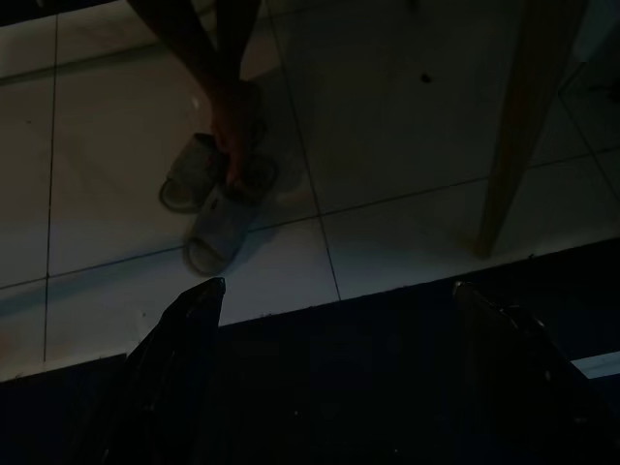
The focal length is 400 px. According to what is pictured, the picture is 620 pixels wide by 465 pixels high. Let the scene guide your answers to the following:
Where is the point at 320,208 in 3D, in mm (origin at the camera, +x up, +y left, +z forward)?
(42, -13, 735)

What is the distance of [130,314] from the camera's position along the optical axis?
0.67 m

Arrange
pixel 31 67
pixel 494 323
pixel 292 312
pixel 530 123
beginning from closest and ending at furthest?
1. pixel 494 323
2. pixel 530 123
3. pixel 292 312
4. pixel 31 67

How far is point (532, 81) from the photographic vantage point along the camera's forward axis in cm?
36.1

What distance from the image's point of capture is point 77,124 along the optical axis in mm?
832

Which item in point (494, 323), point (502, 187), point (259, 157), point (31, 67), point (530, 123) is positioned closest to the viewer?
point (494, 323)

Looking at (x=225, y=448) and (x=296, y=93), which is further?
(x=296, y=93)

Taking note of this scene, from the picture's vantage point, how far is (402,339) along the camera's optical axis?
629mm

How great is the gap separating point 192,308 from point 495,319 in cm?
6.9

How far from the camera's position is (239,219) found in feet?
2.23

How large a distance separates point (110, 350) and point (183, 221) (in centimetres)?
24.8

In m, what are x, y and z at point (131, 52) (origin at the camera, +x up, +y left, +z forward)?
(0.405, 0.412, 0.888)

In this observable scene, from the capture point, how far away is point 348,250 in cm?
69.9

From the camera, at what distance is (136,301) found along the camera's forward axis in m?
0.68

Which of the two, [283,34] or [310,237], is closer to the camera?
[310,237]

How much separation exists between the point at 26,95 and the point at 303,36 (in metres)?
0.62

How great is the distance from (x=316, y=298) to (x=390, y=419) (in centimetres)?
21.5

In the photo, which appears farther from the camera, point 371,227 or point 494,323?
point 371,227

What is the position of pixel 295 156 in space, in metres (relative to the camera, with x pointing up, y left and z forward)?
(0.148, 0.034, 0.781)

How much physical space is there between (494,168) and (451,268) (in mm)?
226

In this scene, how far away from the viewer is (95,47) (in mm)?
895

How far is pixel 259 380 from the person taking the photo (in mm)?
609

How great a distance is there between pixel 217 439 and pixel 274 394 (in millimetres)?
102
